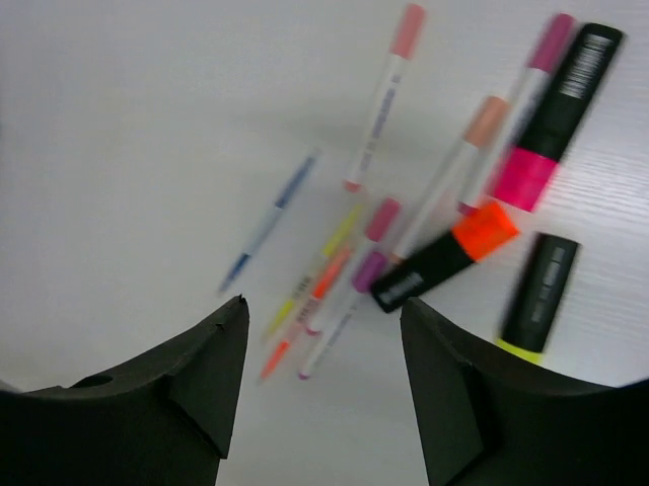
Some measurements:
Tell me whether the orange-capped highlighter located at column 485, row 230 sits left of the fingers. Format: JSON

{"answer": false}

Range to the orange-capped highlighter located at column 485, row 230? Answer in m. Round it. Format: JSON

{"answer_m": 0.24}

